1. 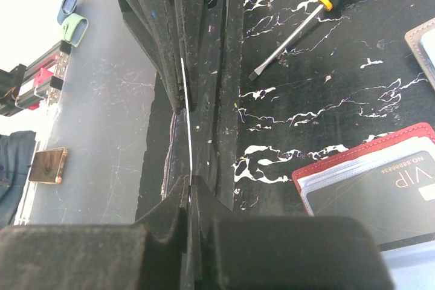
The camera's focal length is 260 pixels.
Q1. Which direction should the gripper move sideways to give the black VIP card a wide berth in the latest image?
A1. left

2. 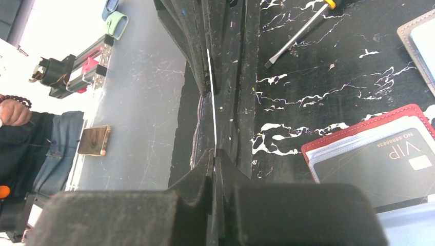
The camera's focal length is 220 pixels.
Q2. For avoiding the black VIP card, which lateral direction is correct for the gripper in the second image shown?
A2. left

